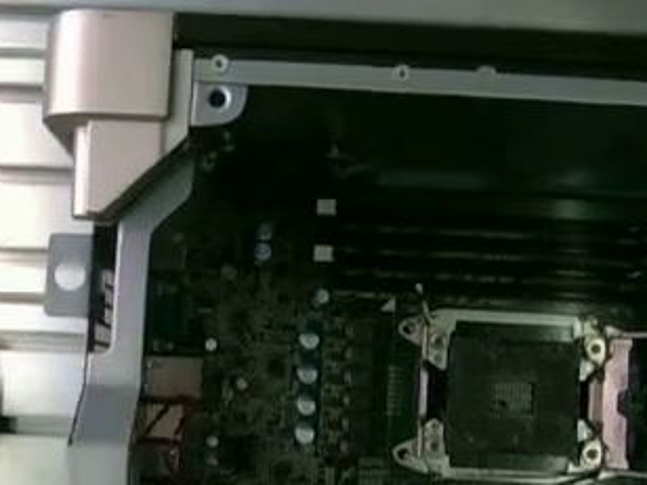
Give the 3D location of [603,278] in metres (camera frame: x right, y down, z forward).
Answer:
(0.124, 0.017, 0.386)

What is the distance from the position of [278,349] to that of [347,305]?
1.44 inches

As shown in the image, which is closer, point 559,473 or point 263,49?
point 263,49

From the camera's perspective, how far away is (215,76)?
0.763ft

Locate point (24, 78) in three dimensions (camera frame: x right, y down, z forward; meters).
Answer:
(-0.144, -0.079, 0.400)

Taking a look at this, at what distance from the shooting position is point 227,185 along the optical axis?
0.38 metres

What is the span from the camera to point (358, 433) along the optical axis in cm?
36.4

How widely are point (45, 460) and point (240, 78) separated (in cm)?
22.7

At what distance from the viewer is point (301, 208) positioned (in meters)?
0.38

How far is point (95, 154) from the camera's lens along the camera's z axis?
227mm

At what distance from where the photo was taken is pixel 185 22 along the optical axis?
233 millimetres

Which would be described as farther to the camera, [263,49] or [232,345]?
[232,345]

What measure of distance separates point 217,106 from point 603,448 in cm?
24.0

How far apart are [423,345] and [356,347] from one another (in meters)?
0.03

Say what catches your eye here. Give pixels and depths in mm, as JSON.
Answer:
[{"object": "socket", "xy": [501, 393], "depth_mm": 375}]

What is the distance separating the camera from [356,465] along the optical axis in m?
0.36

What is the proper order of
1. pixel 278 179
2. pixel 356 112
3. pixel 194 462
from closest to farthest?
pixel 356 112
pixel 194 462
pixel 278 179

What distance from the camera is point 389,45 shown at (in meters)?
0.24
